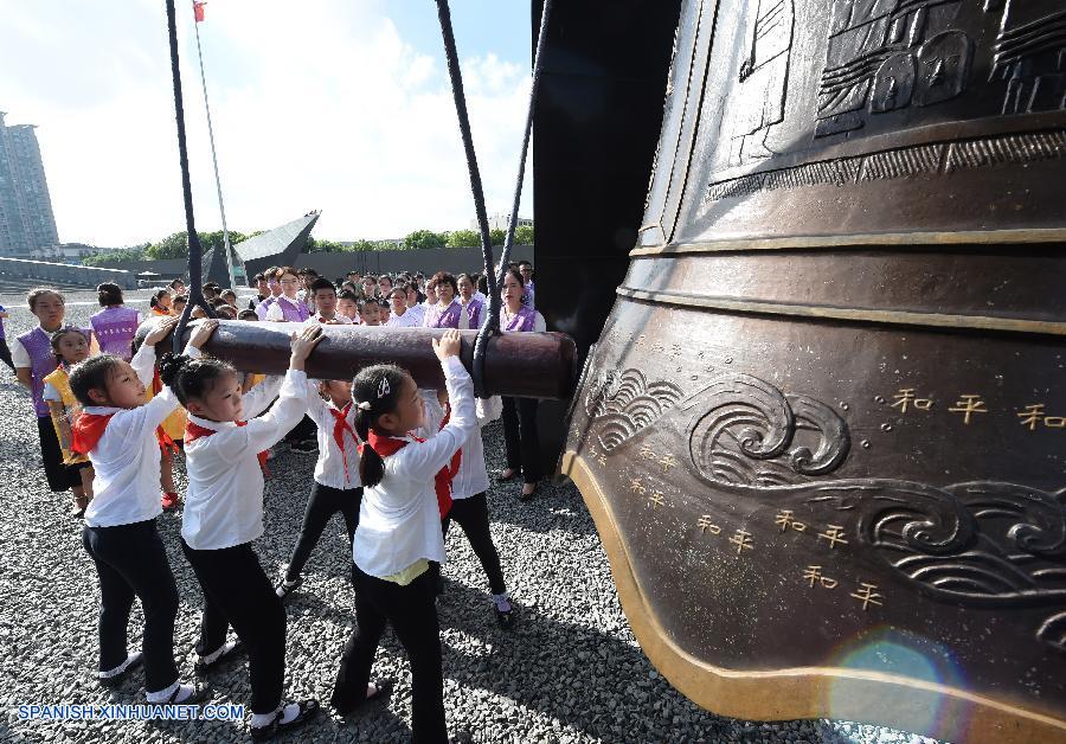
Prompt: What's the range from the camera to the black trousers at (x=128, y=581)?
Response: About 84.3 in.

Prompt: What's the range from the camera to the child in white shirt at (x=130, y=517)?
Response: About 82.9 in.

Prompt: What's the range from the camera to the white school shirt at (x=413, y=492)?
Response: About 72.6 in.

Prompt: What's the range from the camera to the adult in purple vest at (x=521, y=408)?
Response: About 139.0 in.

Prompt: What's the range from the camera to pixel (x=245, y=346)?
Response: About 62.1 in.

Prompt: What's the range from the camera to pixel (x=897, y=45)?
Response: About 35.9 in.

